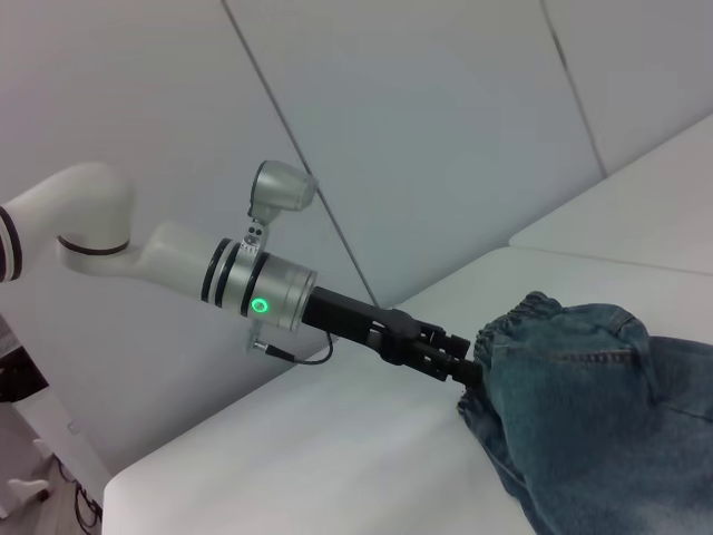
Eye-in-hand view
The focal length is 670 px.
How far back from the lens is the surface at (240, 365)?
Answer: 0.864 m
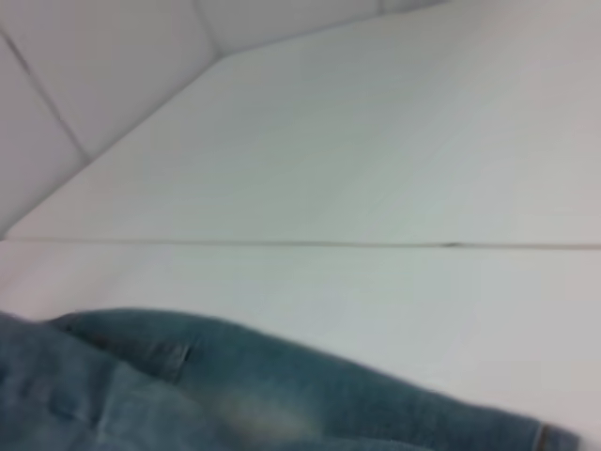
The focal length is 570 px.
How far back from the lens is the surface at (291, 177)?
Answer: 0.623 m
